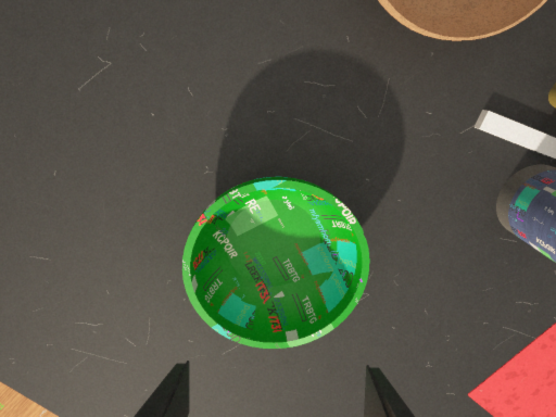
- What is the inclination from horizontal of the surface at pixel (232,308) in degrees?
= 64
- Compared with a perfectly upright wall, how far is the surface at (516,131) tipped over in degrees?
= 90
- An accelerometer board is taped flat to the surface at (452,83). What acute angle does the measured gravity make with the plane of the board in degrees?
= 90
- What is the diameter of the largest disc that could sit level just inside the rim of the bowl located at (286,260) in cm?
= 10.3
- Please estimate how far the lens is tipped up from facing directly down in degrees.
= 20
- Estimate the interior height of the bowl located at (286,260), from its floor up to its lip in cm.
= 3.8
